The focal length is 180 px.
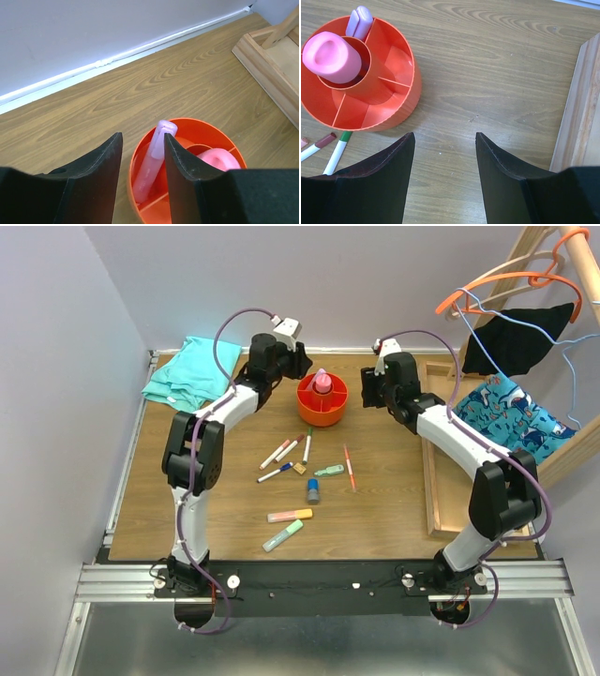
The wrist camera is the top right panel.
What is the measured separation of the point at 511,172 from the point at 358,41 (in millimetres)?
204

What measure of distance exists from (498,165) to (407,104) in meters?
0.174

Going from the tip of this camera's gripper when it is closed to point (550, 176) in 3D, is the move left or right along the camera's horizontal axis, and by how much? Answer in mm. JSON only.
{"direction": "right", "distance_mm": 28}

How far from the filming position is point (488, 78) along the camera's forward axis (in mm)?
324

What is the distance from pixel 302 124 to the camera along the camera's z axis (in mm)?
309

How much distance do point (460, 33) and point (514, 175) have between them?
31.9 cm

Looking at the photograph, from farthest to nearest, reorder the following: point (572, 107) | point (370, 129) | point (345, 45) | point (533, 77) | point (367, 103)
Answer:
1. point (533, 77)
2. point (572, 107)
3. point (367, 103)
4. point (370, 129)
5. point (345, 45)

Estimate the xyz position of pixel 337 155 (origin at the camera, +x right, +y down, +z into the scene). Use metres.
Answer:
(-0.185, 0.069, 0.295)

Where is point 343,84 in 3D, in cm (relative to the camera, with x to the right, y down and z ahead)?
(-12.1, -3.2, 20.2)

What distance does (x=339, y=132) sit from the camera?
30.8cm

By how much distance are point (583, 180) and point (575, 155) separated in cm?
27.3

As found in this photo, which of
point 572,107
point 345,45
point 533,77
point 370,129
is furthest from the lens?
point 533,77

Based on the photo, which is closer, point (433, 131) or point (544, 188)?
point (544, 188)

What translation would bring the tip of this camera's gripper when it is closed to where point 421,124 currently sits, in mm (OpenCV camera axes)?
(-46, -1, 162)

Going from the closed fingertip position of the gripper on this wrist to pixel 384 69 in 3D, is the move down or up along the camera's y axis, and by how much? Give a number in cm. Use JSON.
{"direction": "up", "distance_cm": 7.6}

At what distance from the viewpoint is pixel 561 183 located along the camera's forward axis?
1.50 inches

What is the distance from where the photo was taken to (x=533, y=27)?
0.338 meters

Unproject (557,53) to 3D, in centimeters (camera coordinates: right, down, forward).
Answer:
(19.3, -10.8, 33.1)

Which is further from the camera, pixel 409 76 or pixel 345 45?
pixel 409 76

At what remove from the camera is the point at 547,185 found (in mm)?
42

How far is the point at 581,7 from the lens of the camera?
0.345 meters

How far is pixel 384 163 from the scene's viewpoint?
3.38 inches

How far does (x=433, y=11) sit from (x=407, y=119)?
207 mm

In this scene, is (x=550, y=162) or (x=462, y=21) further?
(x=462, y=21)

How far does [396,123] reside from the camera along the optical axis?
0.249 m

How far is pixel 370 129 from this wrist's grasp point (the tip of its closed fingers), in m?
0.123

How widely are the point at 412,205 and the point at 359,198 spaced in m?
0.262
